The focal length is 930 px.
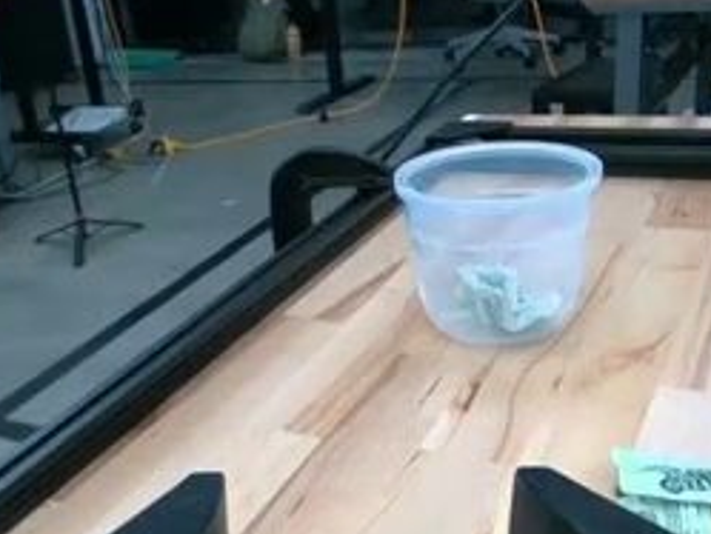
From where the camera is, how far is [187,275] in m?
2.781

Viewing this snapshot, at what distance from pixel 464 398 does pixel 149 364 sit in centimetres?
16.2

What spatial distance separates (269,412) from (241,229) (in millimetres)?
2731

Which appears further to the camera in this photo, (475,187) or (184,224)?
(184,224)

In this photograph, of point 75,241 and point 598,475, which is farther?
point 75,241

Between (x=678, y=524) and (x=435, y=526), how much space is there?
8.9cm

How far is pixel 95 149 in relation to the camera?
4085mm

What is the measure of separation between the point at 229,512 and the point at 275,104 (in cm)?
431.7

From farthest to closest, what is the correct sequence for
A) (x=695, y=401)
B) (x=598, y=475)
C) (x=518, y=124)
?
(x=518, y=124)
(x=695, y=401)
(x=598, y=475)

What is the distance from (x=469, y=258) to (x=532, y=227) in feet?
0.112

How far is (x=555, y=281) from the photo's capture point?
477mm

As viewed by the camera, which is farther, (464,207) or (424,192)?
(424,192)

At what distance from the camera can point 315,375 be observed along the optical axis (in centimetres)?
47.7

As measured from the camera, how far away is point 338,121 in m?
4.109

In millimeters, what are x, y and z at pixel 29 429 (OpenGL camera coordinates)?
(-734, -366, -2016)

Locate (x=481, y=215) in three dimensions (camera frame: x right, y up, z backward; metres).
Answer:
(0.059, 0.024, -0.451)

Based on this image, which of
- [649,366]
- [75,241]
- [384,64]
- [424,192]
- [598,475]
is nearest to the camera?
[598,475]

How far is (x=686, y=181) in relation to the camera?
711 millimetres

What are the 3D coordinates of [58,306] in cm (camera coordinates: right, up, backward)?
(-87.7, -11.9, -267.6)

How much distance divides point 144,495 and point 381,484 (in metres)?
0.102

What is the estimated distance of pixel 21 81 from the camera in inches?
164.59

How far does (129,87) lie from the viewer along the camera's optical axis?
16.794 ft

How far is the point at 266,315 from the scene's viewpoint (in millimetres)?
553
